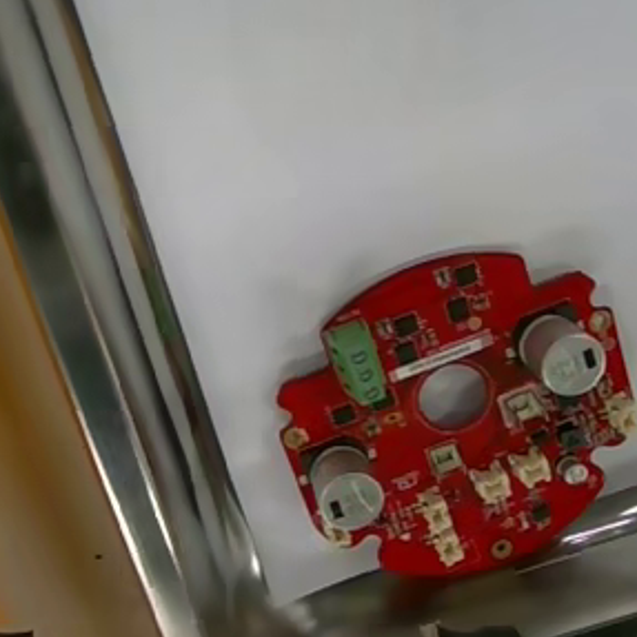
Test: the circuit board at (x=456, y=413) width greater than 2 inches?
(a) No (b) Yes
(b)
Depth of the circuit board at (x=456, y=413) from the viewer?
(a) 9.0 inches (b) 18.3 inches (c) 2.2 inches (d) 4.4 inches
(a)
